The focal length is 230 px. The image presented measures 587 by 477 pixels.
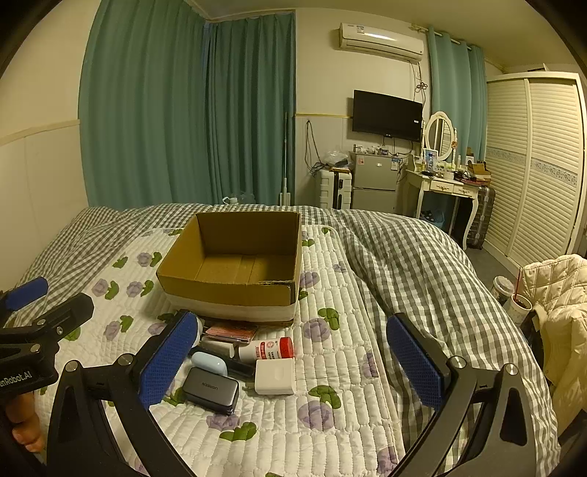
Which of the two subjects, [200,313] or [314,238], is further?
[314,238]

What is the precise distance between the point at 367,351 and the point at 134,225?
0.707 m

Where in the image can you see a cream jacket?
(557, 331)

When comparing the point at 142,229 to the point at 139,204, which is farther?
the point at 139,204

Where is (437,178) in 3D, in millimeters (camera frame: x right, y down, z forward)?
(1272, -598, 1641)

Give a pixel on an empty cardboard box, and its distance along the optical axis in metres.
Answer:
(234, 294), 0.301 metres

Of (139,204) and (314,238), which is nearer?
(314,238)

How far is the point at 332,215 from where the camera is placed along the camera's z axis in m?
0.660

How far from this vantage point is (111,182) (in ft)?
3.129

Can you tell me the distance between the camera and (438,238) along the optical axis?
0.426 m

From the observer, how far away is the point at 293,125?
2.006 m

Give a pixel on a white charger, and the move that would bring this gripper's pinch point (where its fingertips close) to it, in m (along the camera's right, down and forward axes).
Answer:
(274, 376), offset (-0.025, 0.132, 0.130)

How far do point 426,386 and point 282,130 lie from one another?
2.365 meters

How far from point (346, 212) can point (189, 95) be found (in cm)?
188.4

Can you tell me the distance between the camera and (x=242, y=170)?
2.273 m

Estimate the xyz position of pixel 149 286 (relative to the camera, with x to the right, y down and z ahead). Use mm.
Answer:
(-299, 84, 398)

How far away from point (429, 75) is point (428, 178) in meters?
1.281

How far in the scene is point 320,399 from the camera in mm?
237

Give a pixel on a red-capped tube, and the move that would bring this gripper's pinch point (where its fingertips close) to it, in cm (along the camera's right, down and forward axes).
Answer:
(268,348), offset (-3.6, 10.5, 16.1)

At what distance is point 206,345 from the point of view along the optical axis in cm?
29.7

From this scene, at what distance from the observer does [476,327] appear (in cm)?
21.4

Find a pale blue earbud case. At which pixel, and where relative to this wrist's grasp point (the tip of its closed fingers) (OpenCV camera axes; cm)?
(208, 363), offset (-10.7, 11.1, 11.5)

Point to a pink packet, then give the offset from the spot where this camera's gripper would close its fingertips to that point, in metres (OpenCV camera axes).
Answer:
(229, 332), offset (-0.095, 0.092, 0.182)
